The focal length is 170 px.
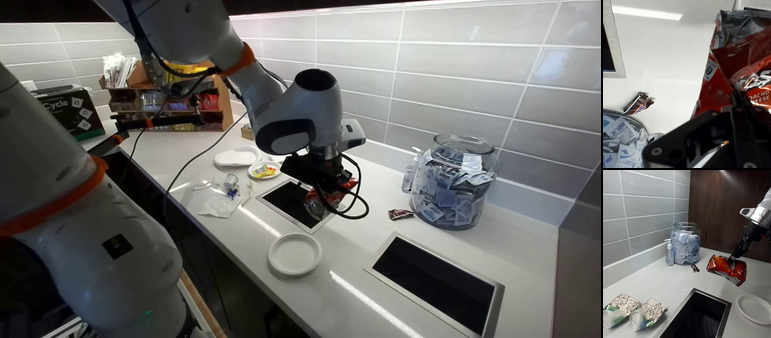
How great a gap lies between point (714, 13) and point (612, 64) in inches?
8.37

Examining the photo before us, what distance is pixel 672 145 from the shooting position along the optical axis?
3.56 inches

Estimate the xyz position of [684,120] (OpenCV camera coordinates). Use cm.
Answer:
(-0.5, 10.4, 49.1)

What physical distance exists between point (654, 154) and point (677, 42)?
0.822 feet

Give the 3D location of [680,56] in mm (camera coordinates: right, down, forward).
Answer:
(-13, -53, 332)

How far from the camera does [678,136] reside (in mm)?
97

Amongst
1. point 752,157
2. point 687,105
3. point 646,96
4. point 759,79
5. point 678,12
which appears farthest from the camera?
point 687,105

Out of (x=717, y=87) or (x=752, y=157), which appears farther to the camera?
(x=717, y=87)

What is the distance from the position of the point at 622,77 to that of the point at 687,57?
139 mm

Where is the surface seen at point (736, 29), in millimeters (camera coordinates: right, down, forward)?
(43, -48, 145)

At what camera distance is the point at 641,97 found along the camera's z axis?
0.40 meters

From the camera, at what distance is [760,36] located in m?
0.14

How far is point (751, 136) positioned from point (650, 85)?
1.051 ft

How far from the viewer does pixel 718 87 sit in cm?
15.5

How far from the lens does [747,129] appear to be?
0.305 ft

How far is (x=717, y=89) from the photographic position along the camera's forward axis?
0.16 meters

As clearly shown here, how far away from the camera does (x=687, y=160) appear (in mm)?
89

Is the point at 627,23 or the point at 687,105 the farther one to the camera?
the point at 687,105

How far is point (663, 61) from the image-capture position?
34.0 centimetres

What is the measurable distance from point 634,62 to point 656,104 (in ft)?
0.43

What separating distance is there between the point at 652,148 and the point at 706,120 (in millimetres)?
38

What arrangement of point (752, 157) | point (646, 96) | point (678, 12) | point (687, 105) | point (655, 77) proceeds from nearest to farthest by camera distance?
point (752, 157) < point (678, 12) < point (655, 77) < point (646, 96) < point (687, 105)

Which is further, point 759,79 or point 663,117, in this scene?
point 663,117
